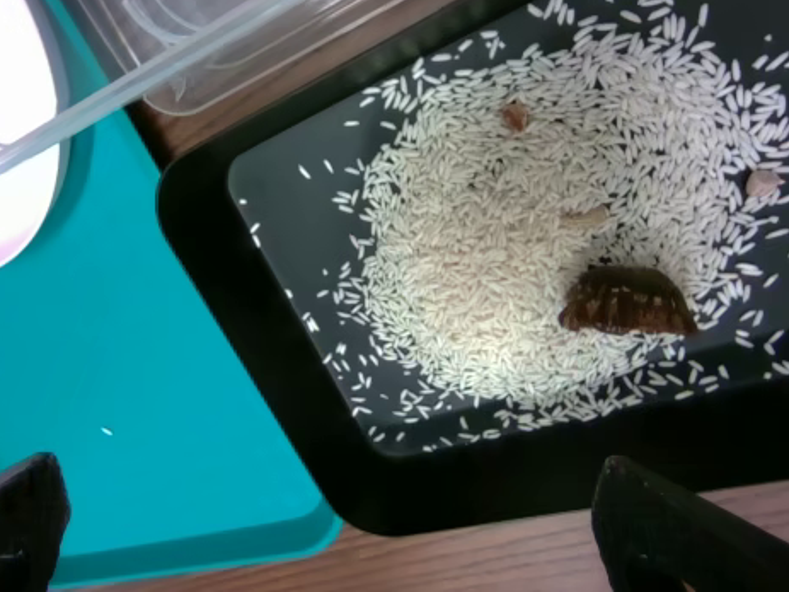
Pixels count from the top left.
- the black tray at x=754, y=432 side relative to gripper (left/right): right
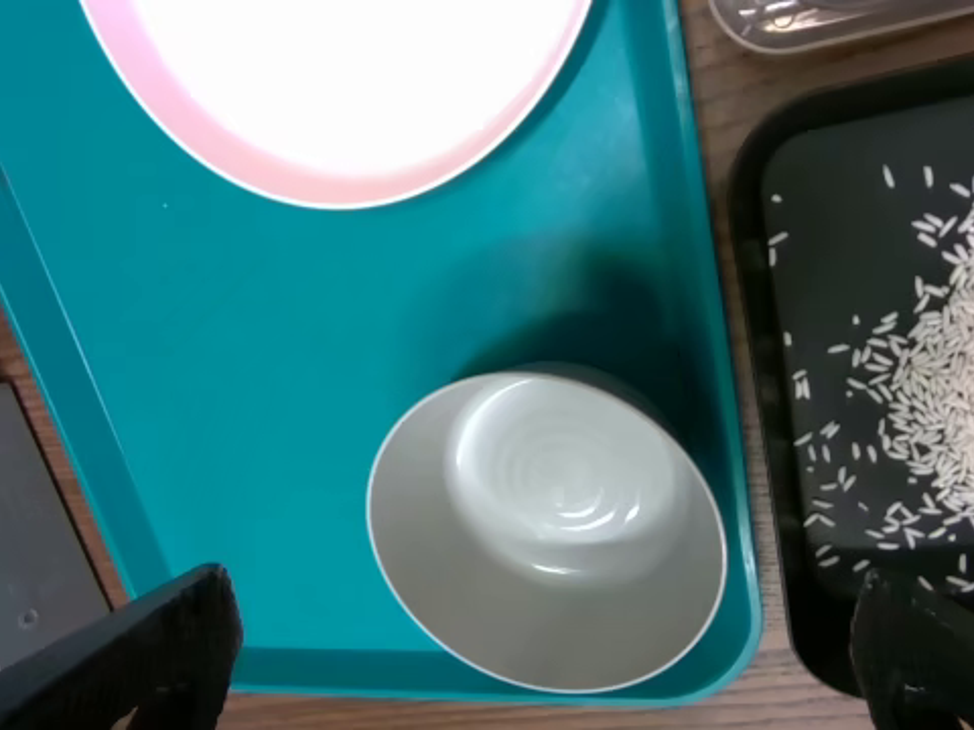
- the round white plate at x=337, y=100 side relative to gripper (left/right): left
